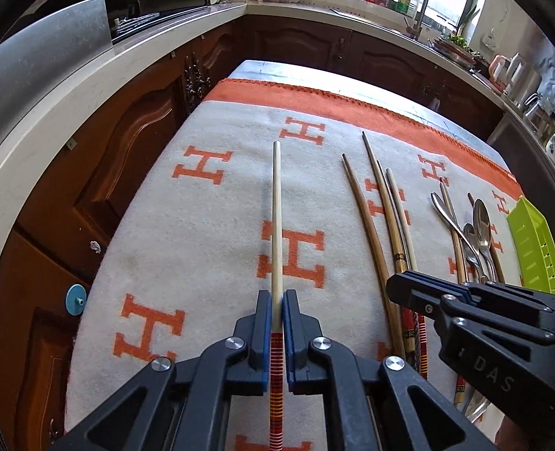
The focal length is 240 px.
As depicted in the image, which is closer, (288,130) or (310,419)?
(310,419)

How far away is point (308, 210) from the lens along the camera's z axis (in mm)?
184

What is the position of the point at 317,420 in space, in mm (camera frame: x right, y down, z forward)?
(25, 116, 104)

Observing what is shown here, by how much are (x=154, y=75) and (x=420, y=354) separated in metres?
0.429

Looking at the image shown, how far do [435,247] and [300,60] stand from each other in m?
0.752

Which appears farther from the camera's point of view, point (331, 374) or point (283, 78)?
point (283, 78)

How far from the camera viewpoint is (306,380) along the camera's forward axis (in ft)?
0.211

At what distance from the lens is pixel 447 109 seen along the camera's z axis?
0.674m

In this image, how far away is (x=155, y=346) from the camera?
11.6cm

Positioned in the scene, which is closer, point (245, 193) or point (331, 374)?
point (331, 374)

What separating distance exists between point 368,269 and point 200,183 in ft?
0.490

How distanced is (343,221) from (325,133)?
0.117 meters

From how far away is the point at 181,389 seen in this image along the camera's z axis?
5.9cm

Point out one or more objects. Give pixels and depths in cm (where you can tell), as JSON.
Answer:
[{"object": "pale chopstick", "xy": [277, 224], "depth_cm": 16.3}, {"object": "green plastic tray", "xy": [536, 243]}, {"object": "cloth", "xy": [182, 217], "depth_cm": 16.8}]

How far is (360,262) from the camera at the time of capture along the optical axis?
16.5 centimetres

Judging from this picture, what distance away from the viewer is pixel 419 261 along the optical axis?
0.172 m

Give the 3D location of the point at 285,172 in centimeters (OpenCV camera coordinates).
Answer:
(0.7, -4.7, 20.4)

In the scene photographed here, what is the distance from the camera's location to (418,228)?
19.1cm
